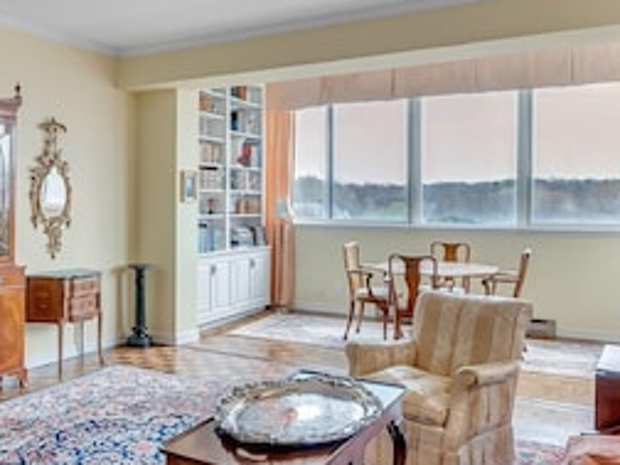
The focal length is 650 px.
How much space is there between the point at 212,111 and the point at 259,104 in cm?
102

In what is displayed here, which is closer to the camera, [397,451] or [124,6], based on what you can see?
[397,451]

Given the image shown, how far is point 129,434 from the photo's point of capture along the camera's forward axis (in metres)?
3.61

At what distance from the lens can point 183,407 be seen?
163 inches

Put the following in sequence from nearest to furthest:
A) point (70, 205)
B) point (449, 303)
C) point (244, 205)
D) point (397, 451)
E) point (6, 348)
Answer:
point (397, 451), point (449, 303), point (6, 348), point (70, 205), point (244, 205)

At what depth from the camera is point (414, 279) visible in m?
5.68

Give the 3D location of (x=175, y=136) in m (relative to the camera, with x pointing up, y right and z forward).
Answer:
(0.91, -1.29, 5.90)

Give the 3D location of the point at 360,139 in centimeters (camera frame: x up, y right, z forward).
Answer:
(116, 54, 810)

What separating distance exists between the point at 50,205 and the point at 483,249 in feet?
15.5

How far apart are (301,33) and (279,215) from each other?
11.4 feet

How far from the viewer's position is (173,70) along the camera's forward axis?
217 inches

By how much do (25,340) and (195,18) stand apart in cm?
283

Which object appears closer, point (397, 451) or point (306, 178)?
point (397, 451)

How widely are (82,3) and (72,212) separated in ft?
5.97

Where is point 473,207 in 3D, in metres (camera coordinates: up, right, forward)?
(0.29, 1.74, 7.61)

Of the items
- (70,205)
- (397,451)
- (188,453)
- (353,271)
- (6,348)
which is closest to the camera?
(188,453)

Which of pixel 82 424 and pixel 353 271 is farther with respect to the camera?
pixel 353 271

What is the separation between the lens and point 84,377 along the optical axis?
4.70 metres

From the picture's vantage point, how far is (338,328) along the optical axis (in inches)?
284

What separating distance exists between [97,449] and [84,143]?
9.72 ft

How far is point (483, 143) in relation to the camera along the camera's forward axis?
7561 mm

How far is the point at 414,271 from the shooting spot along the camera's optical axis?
567 cm

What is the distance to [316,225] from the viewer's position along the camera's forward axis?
8163mm
